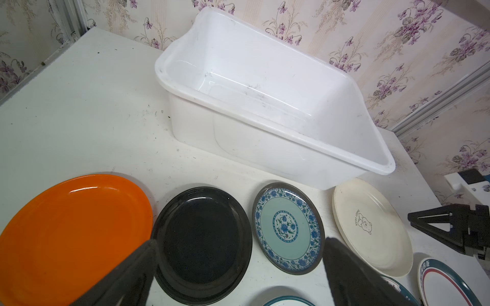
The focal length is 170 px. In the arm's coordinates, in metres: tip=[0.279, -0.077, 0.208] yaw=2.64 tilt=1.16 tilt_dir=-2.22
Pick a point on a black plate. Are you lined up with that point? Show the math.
Black plate: at (201, 233)
Spot straight below the gripper: (197, 275)
Error right in the picture ≈ -0.002 m
Error up in the picture ≈ 0.051 m
Picture right, in the arm's axes = (cos(yaw), sin(yaw)) = (cos(2.64), sin(2.64)) = (-0.877, 0.481)
Picture up, in the arm's axes = (-sin(yaw), cos(yaw)) = (-0.481, -0.877)
Move = error right × picture right + error up × picture up = -0.002 × (-0.877, 0.481) + 0.051 × (-0.481, -0.877) = (-0.023, -0.046) m
Target = tip + move = (0.279, -0.077) + (-0.023, -0.046) = (0.256, -0.123) m
Distance to move = √((-0.023)² + (-0.046)²) = 0.051 m
Lined up (within 0.02 m)? 0.051 ≥ 0.02, so no
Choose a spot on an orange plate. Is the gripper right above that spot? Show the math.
Orange plate: at (84, 224)
Spot straight below the gripper: (197, 275)
Error right in the picture ≈ -0.152 m
Error up in the picture ≈ 0.047 m
Picture right, in the arm's axes = (cos(yaw), sin(yaw)) = (cos(2.64), sin(2.64)) = (-0.877, 0.481)
Picture up, in the arm's axes = (-sin(yaw), cos(yaw)) = (-0.481, -0.877)
Move = error right × picture right + error up × picture up = -0.152 × (-0.877, 0.481) + 0.047 × (-0.481, -0.877) = (0.111, -0.114) m
Target = tip + move = (0.279, -0.077) + (0.111, -0.114) = (0.390, -0.191) m
Distance to move = √(0.111² + (-0.114)²) = 0.159 m
Lined up (within 0.02 m)? 0.159 ≥ 0.02, so no
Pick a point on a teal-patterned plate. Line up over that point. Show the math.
Teal-patterned plate: at (290, 233)
Spot straight below the gripper: (197, 275)
Error right in the picture ≈ 0.161 m
Error up in the picture ≈ 0.067 m
Picture right, in the arm's axes = (cos(yaw), sin(yaw)) = (cos(2.64), sin(2.64)) = (-0.877, 0.481)
Picture up, in the arm's axes = (-sin(yaw), cos(yaw)) = (-0.481, -0.877)
Move = error right × picture right + error up × picture up = 0.161 × (-0.877, 0.481) + 0.067 × (-0.481, -0.877) = (-0.173, 0.019) m
Target = tip + move = (0.279, -0.077) + (-0.173, 0.019) = (0.106, -0.058) m
Distance to move = √((-0.173)² + 0.019²) = 0.174 m
Lined up before the move (within 0.02 m)? 0.174 ≥ 0.02, so no
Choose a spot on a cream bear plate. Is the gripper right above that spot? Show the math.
Cream bear plate: at (371, 227)
Spot straight below the gripper: (197, 275)
Error right in the picture ≈ 0.390 m
Error up in the picture ≈ 0.098 m
Picture right, in the arm's axes = (cos(yaw), sin(yaw)) = (cos(2.64), sin(2.64)) = (-0.877, 0.481)
Picture up, in the arm's axes = (-sin(yaw), cos(yaw)) = (-0.481, -0.877)
Move = error right × picture right + error up × picture up = 0.390 × (-0.877, 0.481) + 0.098 × (-0.481, -0.877) = (-0.389, 0.102) m
Target = tip + move = (0.279, -0.077) + (-0.389, 0.102) = (-0.110, 0.025) m
Distance to move = √((-0.389)² + 0.102²) = 0.402 m
Lined up (within 0.02 m)? 0.402 ≥ 0.02, so no
